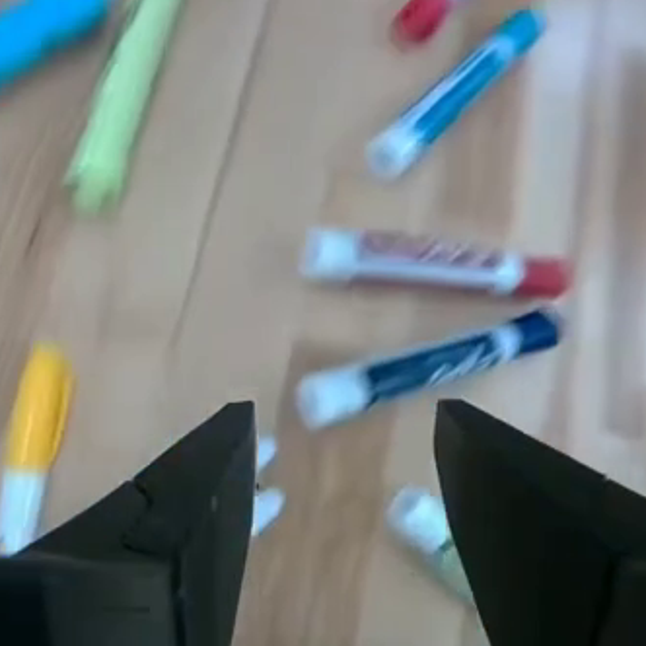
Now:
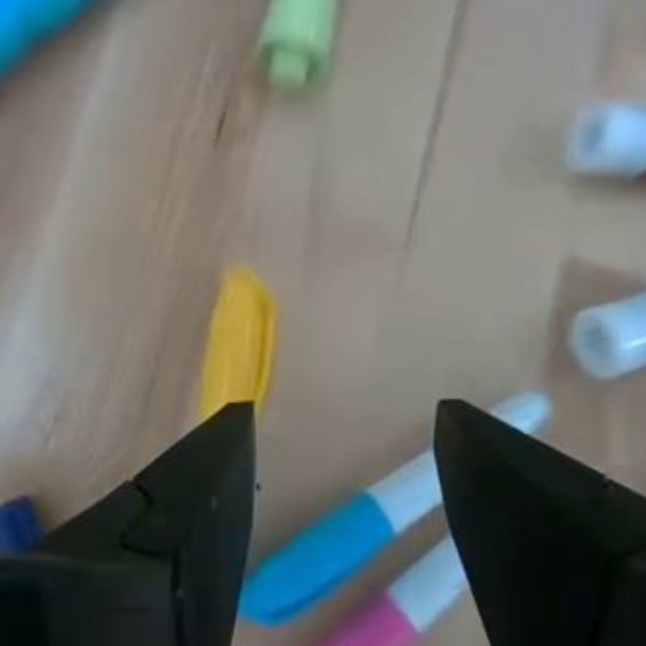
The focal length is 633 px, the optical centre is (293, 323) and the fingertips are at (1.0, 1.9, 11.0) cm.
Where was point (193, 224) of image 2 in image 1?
[8, 312]
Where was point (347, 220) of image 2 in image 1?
[132, 311]
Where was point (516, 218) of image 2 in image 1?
[261, 309]
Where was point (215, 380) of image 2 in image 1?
[19, 432]
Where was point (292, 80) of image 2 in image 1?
[92, 204]
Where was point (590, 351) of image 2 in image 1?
[306, 409]
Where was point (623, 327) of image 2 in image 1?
[328, 392]
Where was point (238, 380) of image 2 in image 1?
[37, 432]
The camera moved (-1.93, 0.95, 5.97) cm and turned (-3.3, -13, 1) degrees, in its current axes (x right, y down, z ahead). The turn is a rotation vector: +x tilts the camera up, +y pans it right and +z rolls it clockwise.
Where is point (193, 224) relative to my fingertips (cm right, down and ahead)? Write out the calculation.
In image 1: (8, 312)
Lens distortion: small
Corrected for the turn = (8, 312) rotated by (3.3, 13, -1) degrees = (166, 281)
Disparity in y = 281 - 224 = 57 px
Pixels from centre = 281 - 323 = -42 px
Depth = (focal length * move down - pixels from centre * move ahead) / disparity = (633 * 0.95 - (-42) * 5.97) / 57 = (601.35 - (-250.74)) / 57 = 852.09 / 57 = 14.9 cm
Right of the camera = (x - centre x) * depth / focal length = (193 - 293) * 14.9 / 633 = -2.4 cm
Down from the camera = (y - centre y) * depth / focal length = (224 - 323) * 14.9 / 633 = -2.3 cm
Offset = (right, down, depth) - fingertips = (-2.4, -2.3, 14.9) - (1.0, 1.9, 11.0) = (-3.4, -4.2, 3.9) cm
Between the fingers? no
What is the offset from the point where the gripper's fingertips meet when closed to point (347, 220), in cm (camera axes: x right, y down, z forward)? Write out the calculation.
In image 1: (132, 311)
Lens distortion: small
Corrected for the turn = (132, 311) rotated by (3.3, 13, -1) degrees = (278, 277)
Disparity in x = 278 - 347 = -69 px
Pixels from centre = 278 - 293 = -15 px
Depth = (focal length * move right - pixels from centre * move ahead) / disparity = (633 * (-1.93) - (-15) * 5.97) / (-69) = (-1221.69 - (-89.55)) / (-69) = -1132.14 / (-69) = 16.4 cm
Right of the camera = (x - centre x) * depth / focal length = (347 - 293) * 16.4 / 633 = 1.4 cm
Down from the camera = (y - centre y) * depth / focal length = (220 - 323) * 16.4 / 633 = -2.7 cm
Offset = (right, down, depth) - fingertips = (1.4, -2.7, 16.4) - (1.0, 1.9, 11.0) = (0.4, -4.6, 5.4) cm
Between the fingers? no
